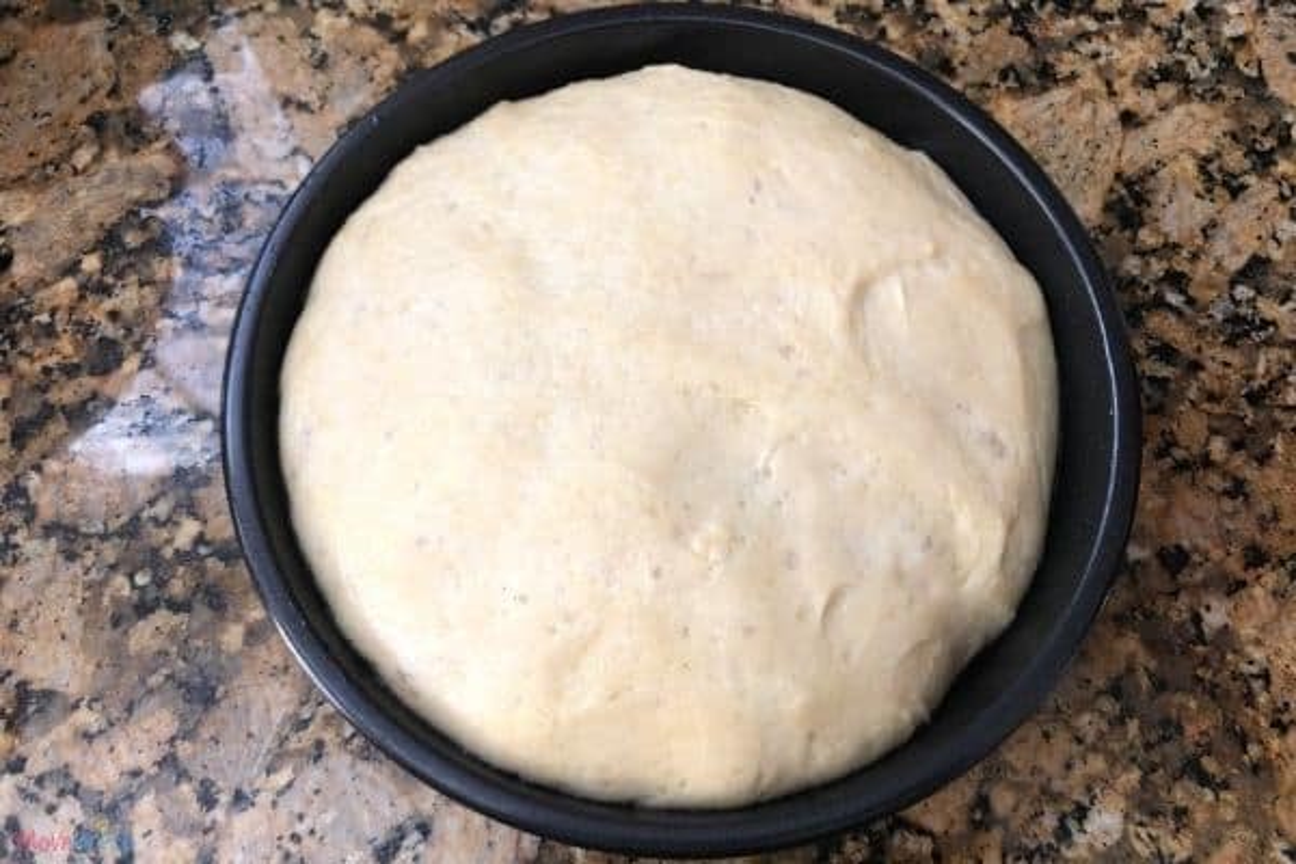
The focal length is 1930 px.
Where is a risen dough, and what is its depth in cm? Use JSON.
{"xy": [670, 437], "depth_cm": 50.1}
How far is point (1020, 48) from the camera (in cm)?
66.3
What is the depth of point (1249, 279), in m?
0.624
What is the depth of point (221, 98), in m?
0.656
